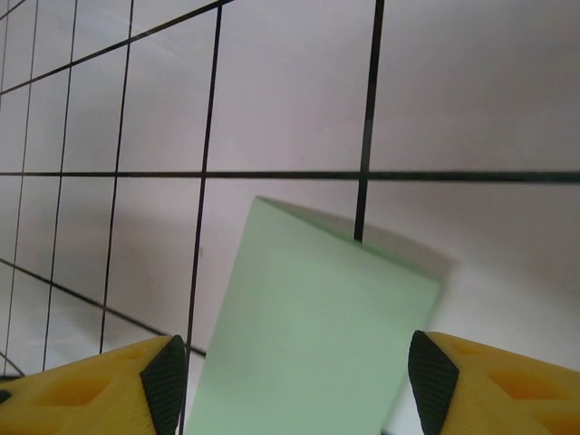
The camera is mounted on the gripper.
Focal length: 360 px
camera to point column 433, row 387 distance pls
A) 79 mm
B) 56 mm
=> A
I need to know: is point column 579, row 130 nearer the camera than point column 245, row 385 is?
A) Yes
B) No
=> A
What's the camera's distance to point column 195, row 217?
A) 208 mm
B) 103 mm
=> A
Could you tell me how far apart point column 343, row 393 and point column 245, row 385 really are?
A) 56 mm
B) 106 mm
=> A
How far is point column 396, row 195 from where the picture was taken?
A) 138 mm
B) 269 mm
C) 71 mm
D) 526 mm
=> A
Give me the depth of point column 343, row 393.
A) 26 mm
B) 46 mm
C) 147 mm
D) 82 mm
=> C
